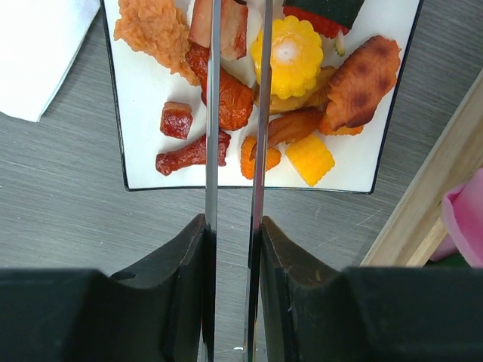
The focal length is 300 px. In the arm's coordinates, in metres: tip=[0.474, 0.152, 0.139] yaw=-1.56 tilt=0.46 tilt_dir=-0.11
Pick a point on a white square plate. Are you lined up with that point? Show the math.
White square plate: at (143, 84)
Going straight down, the gripper lands at: (228, 158)
Error right in the picture ≈ -0.061 m
Error up in the picture ≈ 0.056 m
Picture right, in the arm's axes = (cos(yaw), sin(yaw)) = (cos(-1.56), sin(-1.56)) = (0.011, -1.000)
Picture up, in the arm's axes = (-sin(yaw), cos(yaw)) = (1.000, 0.011)
Move = error right × picture right + error up × picture up = -0.061 × (0.011, -1.000) + 0.056 × (1.000, 0.011) = (0.055, 0.062) m
Target = tip + move = (0.474, 0.152) + (0.055, 0.062) = (0.529, 0.214) m
Length of the move = √(0.055² + 0.062²) = 0.083 m
Lined up (within 0.02 m)? 0.083 ≥ 0.02, so no
